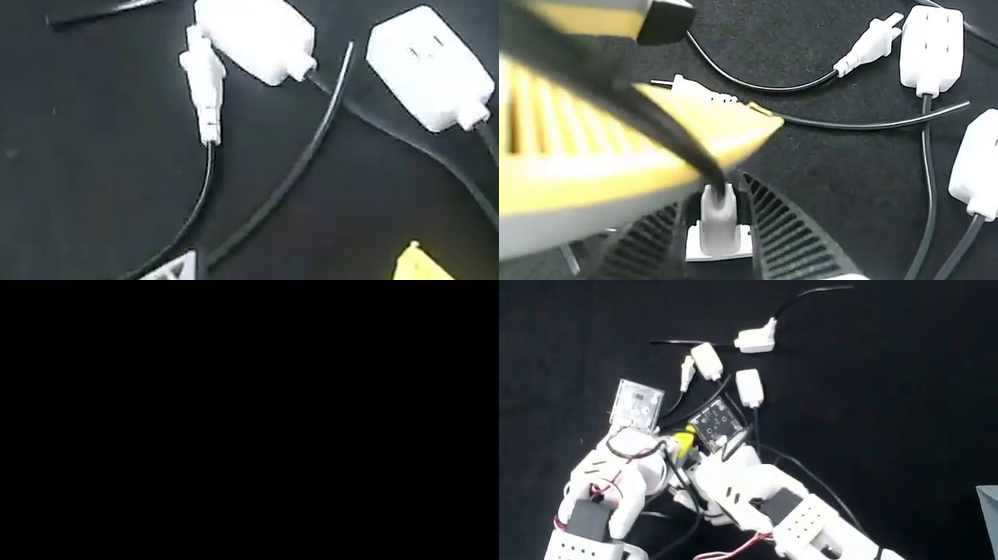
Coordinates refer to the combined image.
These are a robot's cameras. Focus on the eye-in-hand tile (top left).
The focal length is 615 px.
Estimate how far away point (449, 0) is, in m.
0.285
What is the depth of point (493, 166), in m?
0.245
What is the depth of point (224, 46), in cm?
27.0
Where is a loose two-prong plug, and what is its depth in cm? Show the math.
Position in the image: (205, 76)
Opposite edges: (191, 25), (221, 137)
Size in pixels = √((221 − 191)² + (137 − 25)²) = 116 px
Physical size ≈ 5.1 cm
Depth = focal length × physical size / size in pixels = 615 × 5.1 / 116 = 27.0 cm
